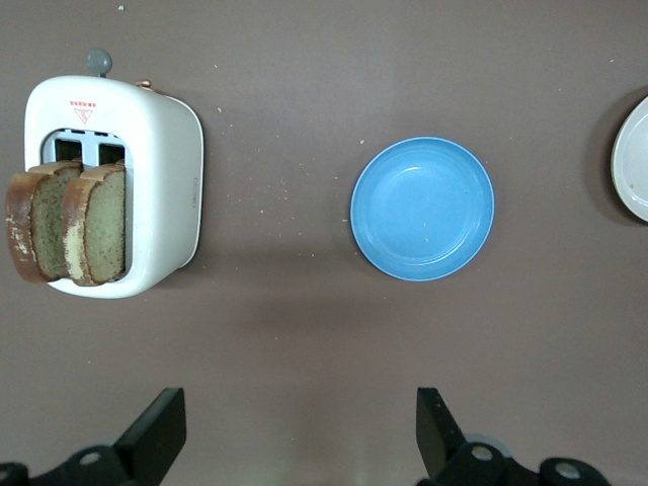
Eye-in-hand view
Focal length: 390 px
Ignore everything else; how wide is the blue plate (mm)? Roughly is fine. Answer: 199 millimetres
Is the blue plate or is the white toaster the farther one from the camera? Answer: the blue plate
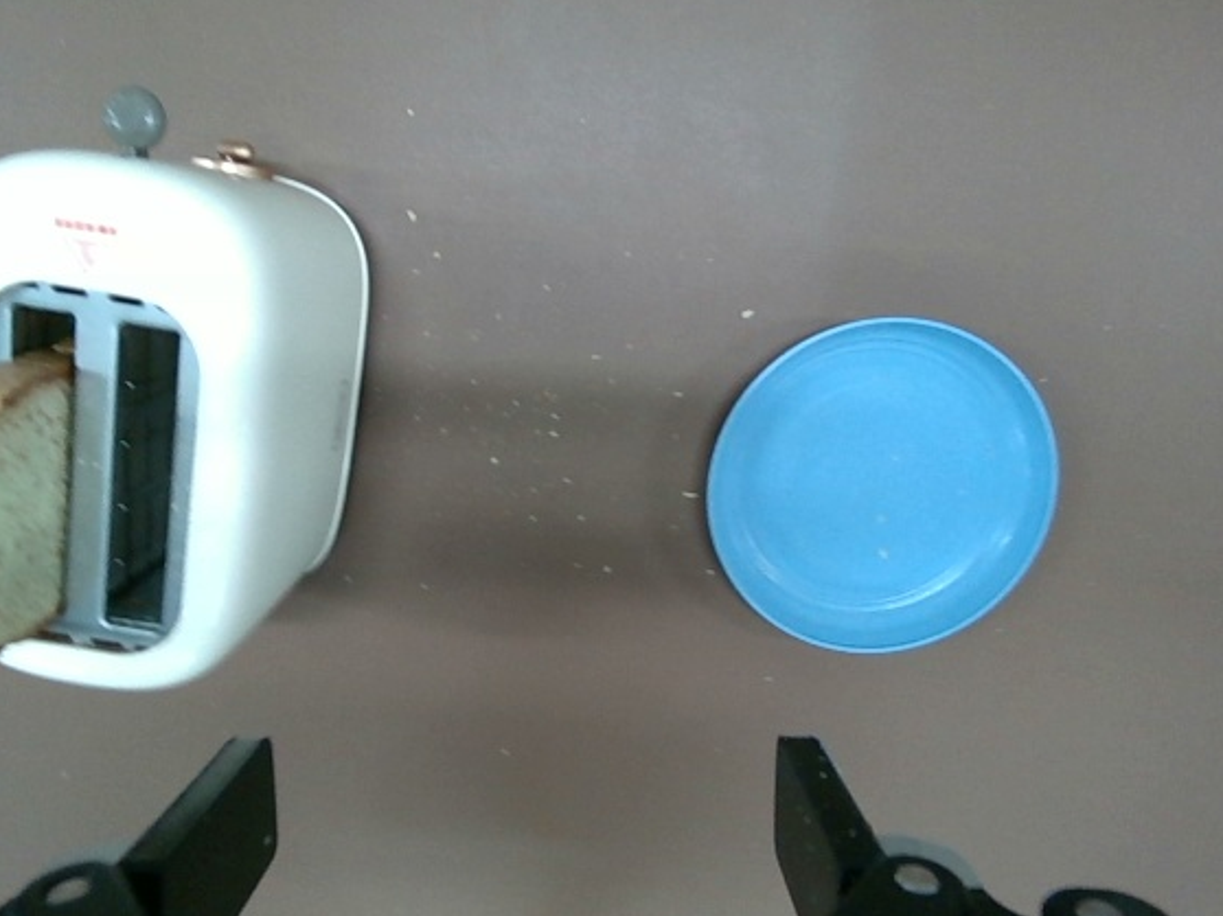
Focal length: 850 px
Is the blue plate or is the white toaster the farther one from the camera? Answer: the blue plate
